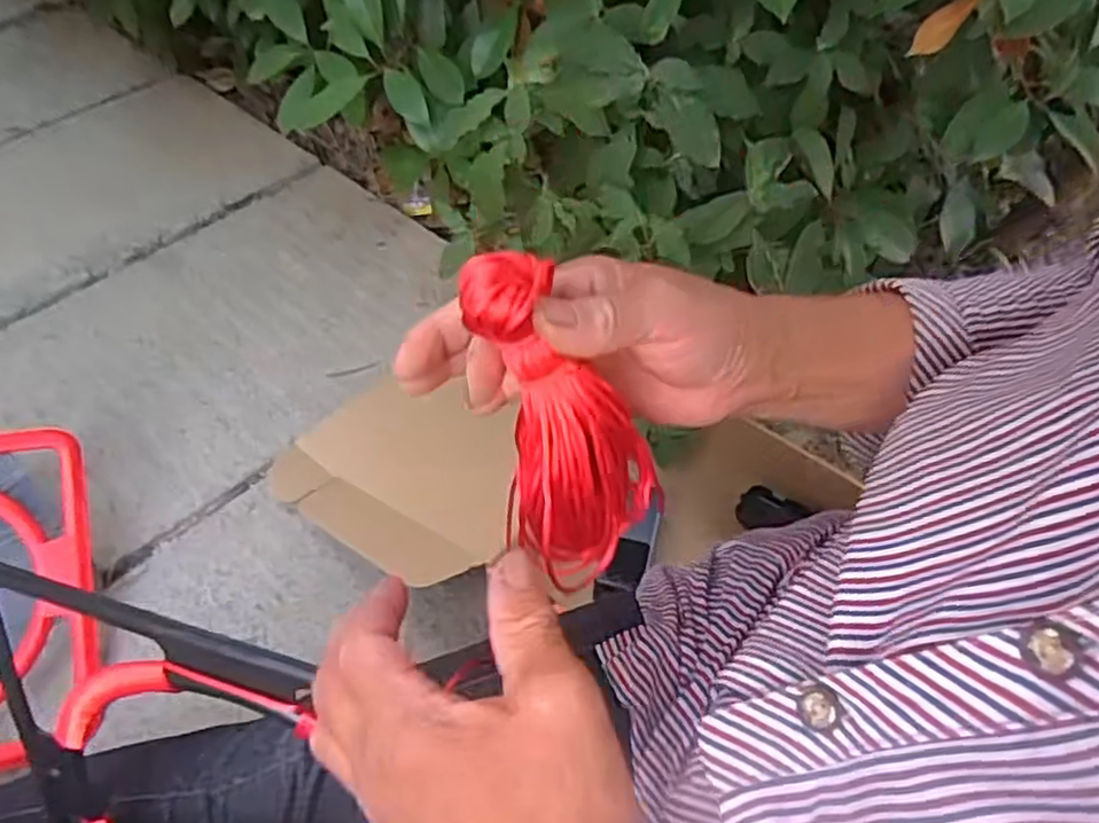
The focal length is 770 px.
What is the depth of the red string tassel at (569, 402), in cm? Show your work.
Edge pixels: (507, 250), (573, 591)
Physical span ≈ 13.9 cm
Span in the image = √((573 − 507)² + (591 − 250)²) = 347 px
Depth = focal length × physical span ÷ span in the image = 770 × 13.9 ÷ 347 = 30.8 cm
